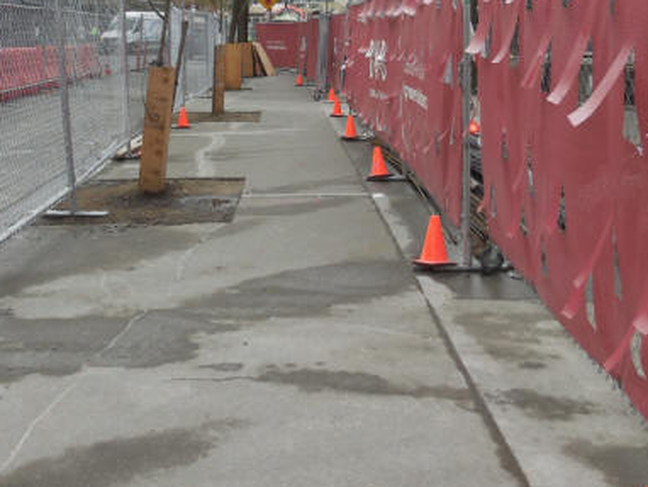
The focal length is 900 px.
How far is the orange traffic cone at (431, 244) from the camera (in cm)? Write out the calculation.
Edge pixels: (432, 214), (432, 268)
Actual size ≈ 38.8 cm
Size in the image = 268 − 214 = 54 px
Depth = focal length × actual size / size in the image = 900 × 38.8 / 54 = 646.7 cm
